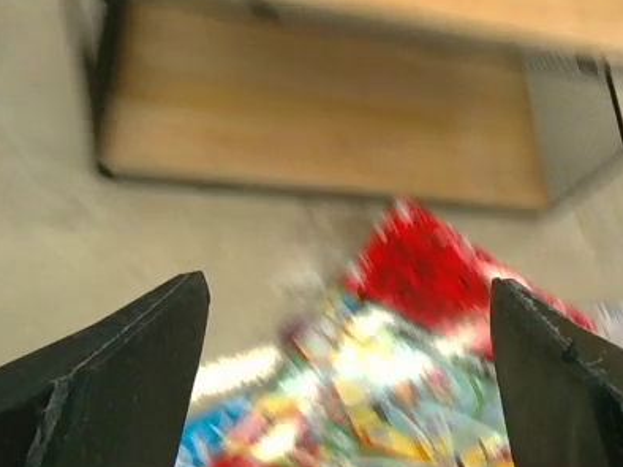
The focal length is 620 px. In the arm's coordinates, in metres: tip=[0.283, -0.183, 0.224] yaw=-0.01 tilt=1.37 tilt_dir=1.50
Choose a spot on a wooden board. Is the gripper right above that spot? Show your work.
Wooden board: pixel (231, 100)
Going straight down, the gripper lands at: (258, 410)
Offset right in the image ≈ -0.033 m
Offset up in the image ≈ 0.188 m
Image right, in the arm's axes = (cos(yaw), sin(yaw)) = (cos(-0.01), sin(-0.01)) = (1.000, -0.010)
Image up, in the arm's axes = (-sin(yaw), cos(yaw)) = (0.010, 1.000)
Move = offset right × image right + offset up × image up = -0.033 × (1.000, -0.010) + 0.188 × (0.010, 1.000) = (-0.031, 0.188) m
New position = tip + move = (0.283, -0.183) + (-0.031, 0.188) = (0.252, 0.005) m
Distance to move = √((-0.031)² + 0.188²) = 0.191 m
Lined up (within 0.02 m)? 0.191 ≥ 0.02, so no
